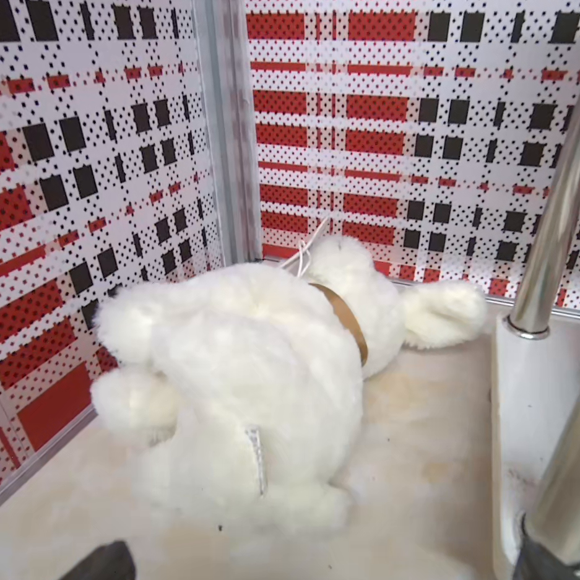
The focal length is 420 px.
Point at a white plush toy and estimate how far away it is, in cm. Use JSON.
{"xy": [249, 350], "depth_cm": 19.9}
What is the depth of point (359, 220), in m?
0.53
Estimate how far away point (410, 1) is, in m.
0.40
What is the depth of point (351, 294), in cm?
29.7
